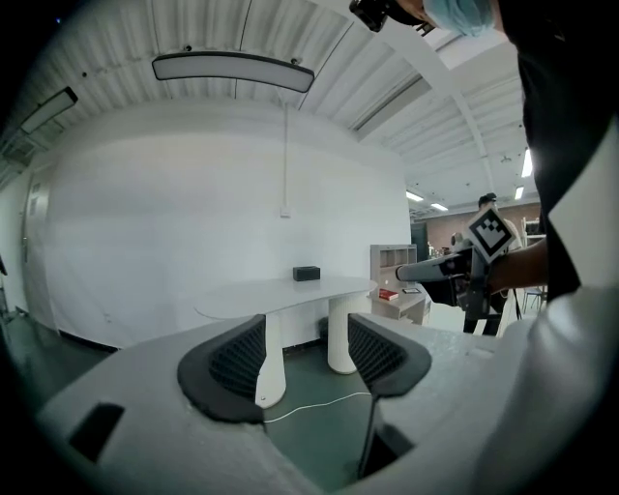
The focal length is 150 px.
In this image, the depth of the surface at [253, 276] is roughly 1.10m.
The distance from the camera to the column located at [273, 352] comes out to 0.69m.
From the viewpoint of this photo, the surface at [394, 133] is 1.65m away.
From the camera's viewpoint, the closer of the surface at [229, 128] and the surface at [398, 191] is the surface at [229, 128].
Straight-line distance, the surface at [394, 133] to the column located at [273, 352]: 2.84m.
